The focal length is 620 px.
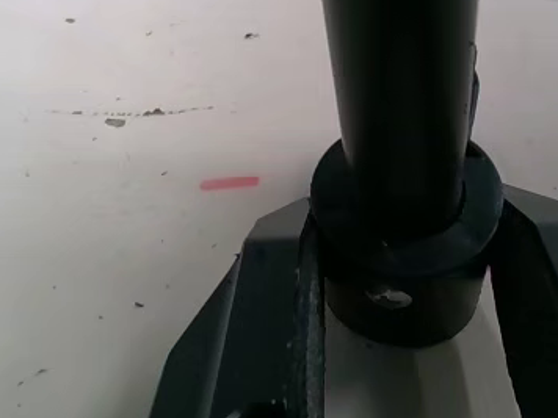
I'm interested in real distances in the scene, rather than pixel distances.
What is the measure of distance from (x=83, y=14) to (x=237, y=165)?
0.212 ft

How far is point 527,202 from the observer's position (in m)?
0.080

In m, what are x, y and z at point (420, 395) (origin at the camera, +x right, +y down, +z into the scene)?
(0.022, 0.029, 0.097)

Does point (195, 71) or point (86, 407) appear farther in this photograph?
point (195, 71)

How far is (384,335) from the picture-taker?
9.7 cm

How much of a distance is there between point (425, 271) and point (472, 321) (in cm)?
2.9

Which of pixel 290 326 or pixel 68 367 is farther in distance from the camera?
pixel 68 367

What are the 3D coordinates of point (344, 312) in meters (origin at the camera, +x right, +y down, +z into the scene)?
(0.010, 0.016, 0.098)

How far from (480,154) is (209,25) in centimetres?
8.8

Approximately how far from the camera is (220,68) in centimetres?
14.3

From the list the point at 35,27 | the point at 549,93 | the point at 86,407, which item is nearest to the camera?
the point at 86,407

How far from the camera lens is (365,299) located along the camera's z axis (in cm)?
8.6

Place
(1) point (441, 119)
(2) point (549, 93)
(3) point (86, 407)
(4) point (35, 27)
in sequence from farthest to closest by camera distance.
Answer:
1. (4) point (35, 27)
2. (2) point (549, 93)
3. (3) point (86, 407)
4. (1) point (441, 119)

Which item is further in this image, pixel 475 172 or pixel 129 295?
pixel 129 295

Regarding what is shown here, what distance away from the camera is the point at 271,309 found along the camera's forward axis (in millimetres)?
68

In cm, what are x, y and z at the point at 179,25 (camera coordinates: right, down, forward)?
(-2.4, -4.5, 15.2)

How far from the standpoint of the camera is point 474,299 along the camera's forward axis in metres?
0.093

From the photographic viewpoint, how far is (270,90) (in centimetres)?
13.7

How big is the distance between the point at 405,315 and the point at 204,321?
0.030m

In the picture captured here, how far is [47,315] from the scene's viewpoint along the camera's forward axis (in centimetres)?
11.1

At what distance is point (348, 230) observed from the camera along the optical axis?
0.083m

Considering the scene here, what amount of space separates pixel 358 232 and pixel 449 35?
0.032m
